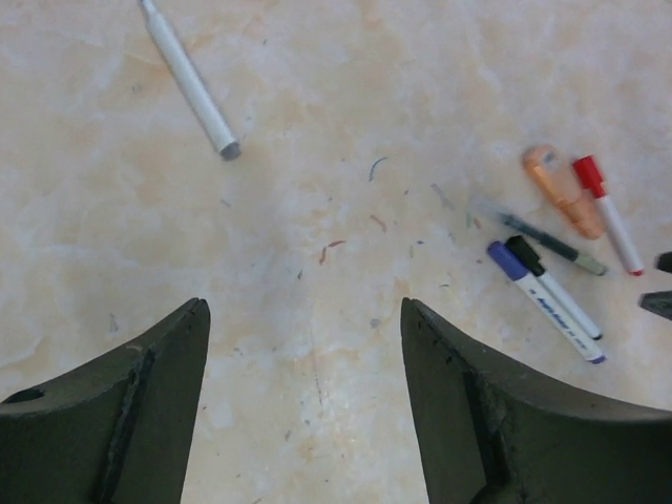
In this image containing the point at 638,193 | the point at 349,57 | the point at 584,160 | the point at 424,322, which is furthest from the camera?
the point at 638,193

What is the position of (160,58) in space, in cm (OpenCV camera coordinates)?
(-10.5, -11.5, 26.1)

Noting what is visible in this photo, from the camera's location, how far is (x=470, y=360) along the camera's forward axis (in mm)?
95

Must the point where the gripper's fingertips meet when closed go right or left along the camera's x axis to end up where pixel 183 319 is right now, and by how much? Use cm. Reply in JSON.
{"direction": "left", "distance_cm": 3.0}

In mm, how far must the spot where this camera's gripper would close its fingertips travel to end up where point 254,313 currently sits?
121

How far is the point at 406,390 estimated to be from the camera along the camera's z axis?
0.29m

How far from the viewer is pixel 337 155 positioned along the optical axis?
297 mm

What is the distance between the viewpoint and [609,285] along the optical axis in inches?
14.67

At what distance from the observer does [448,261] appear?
12.53 inches

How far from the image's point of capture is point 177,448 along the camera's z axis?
0.359 feet

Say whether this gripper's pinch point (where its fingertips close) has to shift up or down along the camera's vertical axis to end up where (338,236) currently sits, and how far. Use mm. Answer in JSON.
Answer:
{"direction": "up", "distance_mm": 29}

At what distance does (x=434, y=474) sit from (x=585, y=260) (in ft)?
0.98

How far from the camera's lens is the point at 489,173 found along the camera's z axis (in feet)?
1.12

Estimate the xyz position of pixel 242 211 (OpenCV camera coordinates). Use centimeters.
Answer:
(-5.6, -2.4, 26.8)

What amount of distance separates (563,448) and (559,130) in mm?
374

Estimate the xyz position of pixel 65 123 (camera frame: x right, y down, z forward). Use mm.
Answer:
(-148, -71, 237)

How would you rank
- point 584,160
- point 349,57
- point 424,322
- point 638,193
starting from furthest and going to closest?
point 638,193
point 584,160
point 349,57
point 424,322

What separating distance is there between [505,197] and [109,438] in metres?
0.33

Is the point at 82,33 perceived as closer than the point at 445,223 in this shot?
Yes

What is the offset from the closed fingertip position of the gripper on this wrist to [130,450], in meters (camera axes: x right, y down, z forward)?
(-0.027, 0.017, -0.068)

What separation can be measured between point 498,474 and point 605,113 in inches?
16.22

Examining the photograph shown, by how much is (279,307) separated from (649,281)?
316mm

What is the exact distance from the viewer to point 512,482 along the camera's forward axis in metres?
0.07

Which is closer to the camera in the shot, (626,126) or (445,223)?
(445,223)

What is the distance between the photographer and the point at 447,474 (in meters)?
0.10

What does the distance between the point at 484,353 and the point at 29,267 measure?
0.740 feet
